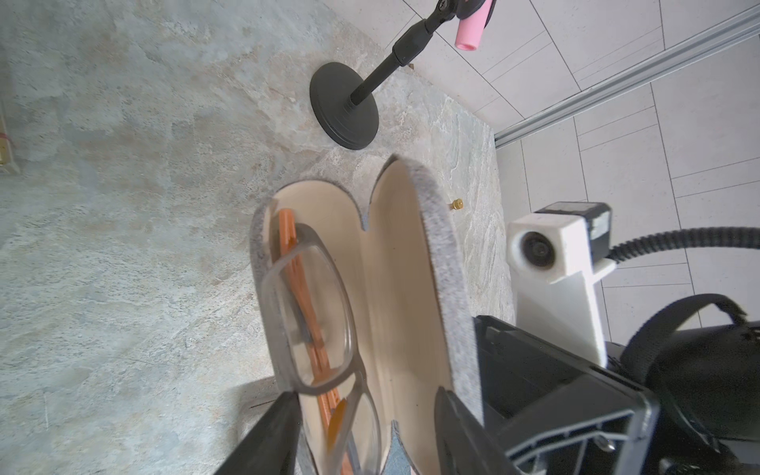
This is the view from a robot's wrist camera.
hand lateral shift for the black stand at [346, 114]: Left 3 centimeters
the black stand at [346, 114] approach depth from fingertips: 35 centimeters
Cam-frame TCP up/down to face the black stand at [346, 114]: Up
